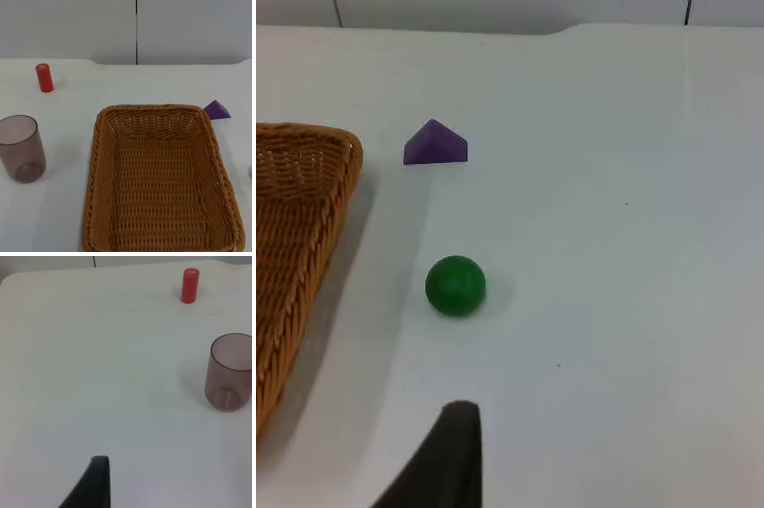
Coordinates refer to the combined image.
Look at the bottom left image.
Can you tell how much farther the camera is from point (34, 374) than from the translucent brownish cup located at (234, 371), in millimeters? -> 141 millimetres
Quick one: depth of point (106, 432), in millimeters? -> 458 millimetres
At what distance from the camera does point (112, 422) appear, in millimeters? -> 468 millimetres
